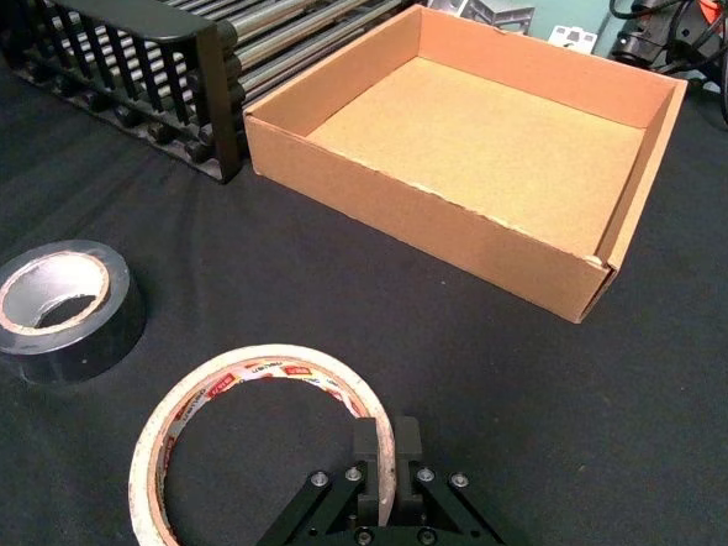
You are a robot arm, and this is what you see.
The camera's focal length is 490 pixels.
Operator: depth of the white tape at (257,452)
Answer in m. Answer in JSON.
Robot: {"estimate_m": 0.179}
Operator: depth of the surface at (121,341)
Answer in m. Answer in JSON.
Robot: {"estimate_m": 0.200}
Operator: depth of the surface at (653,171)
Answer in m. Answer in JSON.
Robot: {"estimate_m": 0.244}
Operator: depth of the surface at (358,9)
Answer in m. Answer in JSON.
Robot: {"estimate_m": 0.340}
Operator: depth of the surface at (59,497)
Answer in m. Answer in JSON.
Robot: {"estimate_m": 0.166}
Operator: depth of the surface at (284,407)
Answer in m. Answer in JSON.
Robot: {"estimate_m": 0.191}
